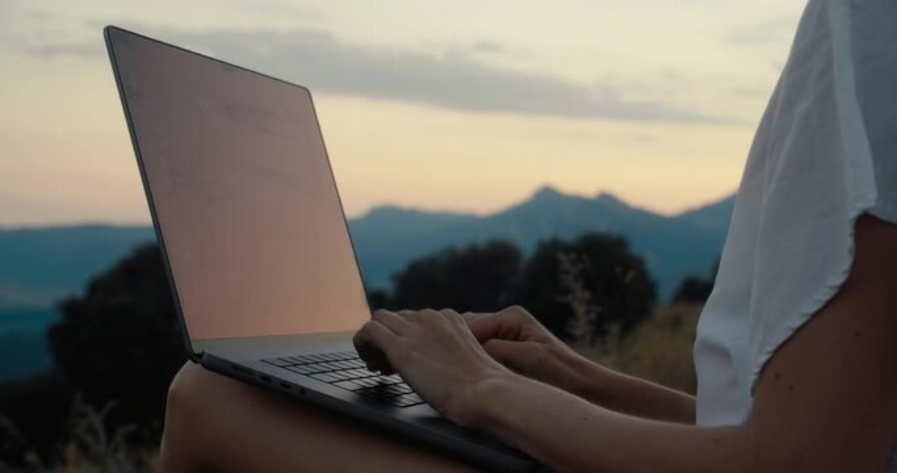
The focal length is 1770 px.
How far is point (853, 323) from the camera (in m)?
0.996
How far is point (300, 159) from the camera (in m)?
1.547
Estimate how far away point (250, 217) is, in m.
1.447
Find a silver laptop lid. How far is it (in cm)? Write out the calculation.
Location: (238, 195)
Edge pixels: (154, 40), (309, 331)
Apparent size = sqrt((309 - 154)**2 + (331 - 40)**2) = 330 px
Actual size ~ 26.8 cm
Distance from the camera = focal length * actual size / apparent size = 1770 * 26.8 / 330 = 143.7 cm
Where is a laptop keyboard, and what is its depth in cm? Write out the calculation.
Location: (351, 376)
Edge pixels: (263, 360), (423, 401)
Apparent size = sqrt((423 - 263)**2 + (401 - 360)**2) = 165 px
Actual size ~ 12.1 cm
Distance from the camera = focal length * actual size / apparent size = 1770 * 12.1 / 165 = 129.8 cm
